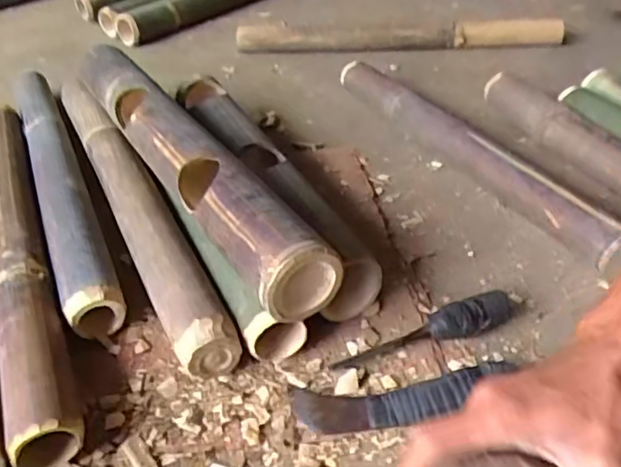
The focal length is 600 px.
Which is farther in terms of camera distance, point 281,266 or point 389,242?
point 389,242

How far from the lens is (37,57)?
1.181 metres

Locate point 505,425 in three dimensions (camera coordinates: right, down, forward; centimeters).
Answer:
(9.8, 9.6, 30.0)

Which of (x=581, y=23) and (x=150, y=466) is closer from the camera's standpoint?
(x=150, y=466)

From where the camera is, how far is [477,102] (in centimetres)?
95.9

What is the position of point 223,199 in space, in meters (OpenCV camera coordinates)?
(-0.081, -0.031, 0.559)

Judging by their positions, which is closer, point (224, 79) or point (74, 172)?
point (74, 172)

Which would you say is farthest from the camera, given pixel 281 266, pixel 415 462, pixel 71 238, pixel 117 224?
pixel 117 224

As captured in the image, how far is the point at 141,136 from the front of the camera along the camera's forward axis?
69.5 centimetres

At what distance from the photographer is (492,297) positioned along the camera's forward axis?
60.2cm

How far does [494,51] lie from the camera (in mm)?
1087

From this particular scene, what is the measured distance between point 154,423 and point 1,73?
872mm

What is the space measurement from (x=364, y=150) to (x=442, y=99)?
0.195m

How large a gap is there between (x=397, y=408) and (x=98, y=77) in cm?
61.2

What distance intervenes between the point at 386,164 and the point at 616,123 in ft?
1.002

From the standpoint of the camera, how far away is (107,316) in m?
0.599

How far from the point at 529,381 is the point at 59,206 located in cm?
58.1

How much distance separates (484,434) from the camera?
0.301m

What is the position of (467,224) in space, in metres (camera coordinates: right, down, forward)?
(0.193, -0.012, 0.742)

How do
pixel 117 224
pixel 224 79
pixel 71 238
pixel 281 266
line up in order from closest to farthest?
pixel 281 266
pixel 71 238
pixel 117 224
pixel 224 79

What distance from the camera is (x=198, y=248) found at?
652 mm

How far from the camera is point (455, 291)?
66.1 cm

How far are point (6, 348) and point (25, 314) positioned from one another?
0.040 meters
